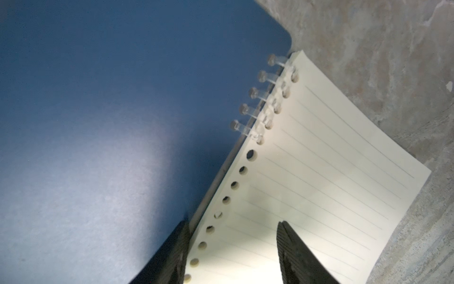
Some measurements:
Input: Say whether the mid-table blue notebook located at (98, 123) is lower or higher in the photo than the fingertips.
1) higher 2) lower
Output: 1
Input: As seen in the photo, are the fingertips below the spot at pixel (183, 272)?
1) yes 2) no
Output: 2
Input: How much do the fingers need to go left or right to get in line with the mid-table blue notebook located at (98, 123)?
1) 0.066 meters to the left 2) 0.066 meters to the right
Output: 1
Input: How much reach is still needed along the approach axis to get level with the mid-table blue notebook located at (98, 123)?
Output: 0.011 meters
